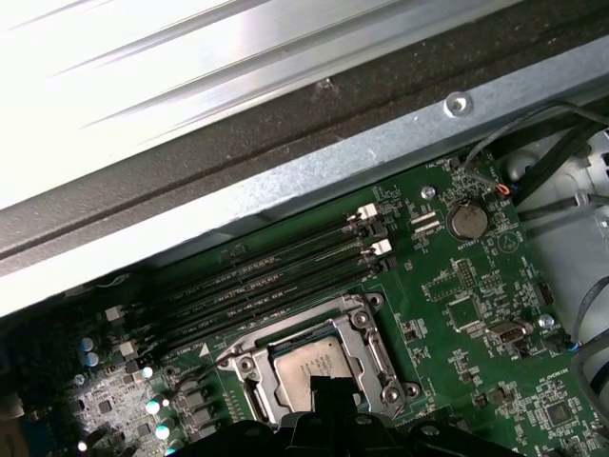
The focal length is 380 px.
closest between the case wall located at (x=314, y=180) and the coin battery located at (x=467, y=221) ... the case wall
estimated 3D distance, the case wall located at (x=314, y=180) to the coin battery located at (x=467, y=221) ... 17 cm
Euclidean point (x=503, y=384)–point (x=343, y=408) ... 14 cm
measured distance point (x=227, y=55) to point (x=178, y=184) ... 20 cm
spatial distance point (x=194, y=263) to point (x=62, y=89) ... 14 cm
